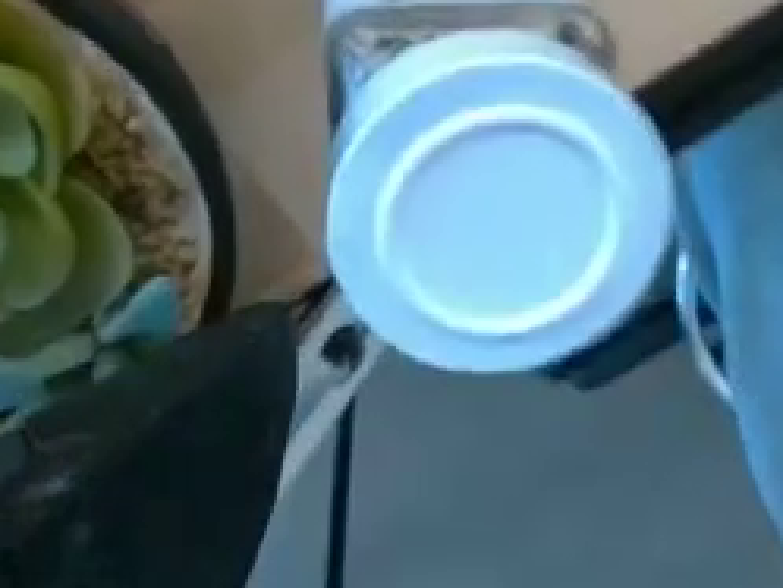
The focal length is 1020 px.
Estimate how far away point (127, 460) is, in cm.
7.1
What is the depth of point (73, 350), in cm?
15.6
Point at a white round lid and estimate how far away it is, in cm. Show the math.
Position in the image: (501, 183)
Edge pixels: (328, 199), (671, 199)
Apparent span = 671 − 328 = 343 px
True span ≈ 4.2 cm
Distance from the camera = focal length × true span / apparent span = 1020 × 4.2 / 343 = 12.5 cm
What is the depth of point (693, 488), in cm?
131.2
